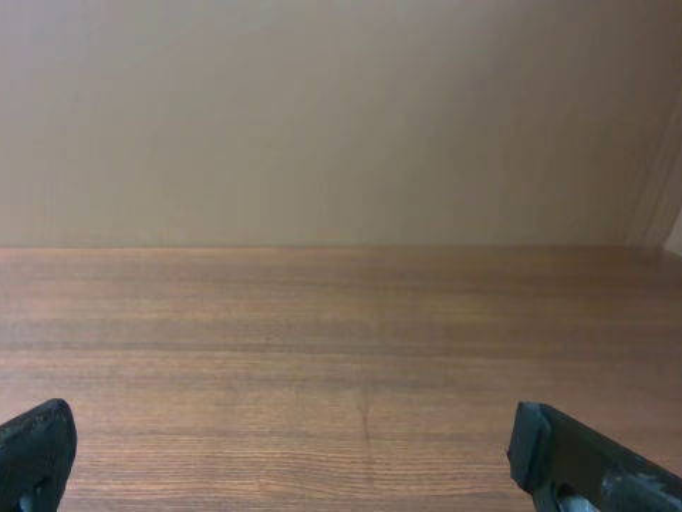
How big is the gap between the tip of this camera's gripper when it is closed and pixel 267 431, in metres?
0.26

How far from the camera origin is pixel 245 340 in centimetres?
42.9

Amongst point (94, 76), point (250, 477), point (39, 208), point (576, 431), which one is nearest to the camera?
point (576, 431)

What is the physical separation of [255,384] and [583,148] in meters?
0.51

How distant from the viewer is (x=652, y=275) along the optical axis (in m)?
0.60

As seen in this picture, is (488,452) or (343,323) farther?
(343,323)

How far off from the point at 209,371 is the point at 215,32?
0.37 m

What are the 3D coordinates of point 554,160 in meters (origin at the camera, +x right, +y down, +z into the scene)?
(0.273, -0.123, 0.616)

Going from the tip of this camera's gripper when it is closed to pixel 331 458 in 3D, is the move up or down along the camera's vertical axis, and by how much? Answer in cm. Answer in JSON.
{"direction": "down", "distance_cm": 10.4}

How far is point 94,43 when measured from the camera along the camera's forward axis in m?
0.49

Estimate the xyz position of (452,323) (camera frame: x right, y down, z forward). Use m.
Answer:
(0.111, 0.068, 0.475)

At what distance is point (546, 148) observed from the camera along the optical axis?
0.61 m

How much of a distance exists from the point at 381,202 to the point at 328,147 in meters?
0.10

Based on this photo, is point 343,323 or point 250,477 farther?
point 343,323

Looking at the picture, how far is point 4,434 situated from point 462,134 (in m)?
0.58

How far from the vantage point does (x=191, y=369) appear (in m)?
0.39

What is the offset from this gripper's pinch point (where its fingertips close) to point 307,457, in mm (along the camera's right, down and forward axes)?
(-15, 103, 220)

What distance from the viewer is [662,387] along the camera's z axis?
0.40m

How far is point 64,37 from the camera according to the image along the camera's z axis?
0.49 meters

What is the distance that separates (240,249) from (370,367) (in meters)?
0.28

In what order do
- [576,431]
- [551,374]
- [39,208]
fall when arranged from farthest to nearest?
[39,208], [551,374], [576,431]

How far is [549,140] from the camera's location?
0.60 m

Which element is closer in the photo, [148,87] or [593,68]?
[148,87]

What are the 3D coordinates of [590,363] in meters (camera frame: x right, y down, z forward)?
(0.220, 0.096, 0.428)

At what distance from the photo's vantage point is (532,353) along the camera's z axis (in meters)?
0.44

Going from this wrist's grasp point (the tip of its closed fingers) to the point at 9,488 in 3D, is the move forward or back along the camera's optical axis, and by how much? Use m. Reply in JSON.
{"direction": "back", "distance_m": 0.025}

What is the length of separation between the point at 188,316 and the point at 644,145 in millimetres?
602
